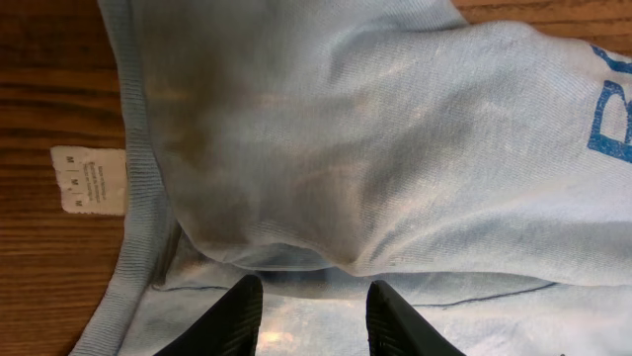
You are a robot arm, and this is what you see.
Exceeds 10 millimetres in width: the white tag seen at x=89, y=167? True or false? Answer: true
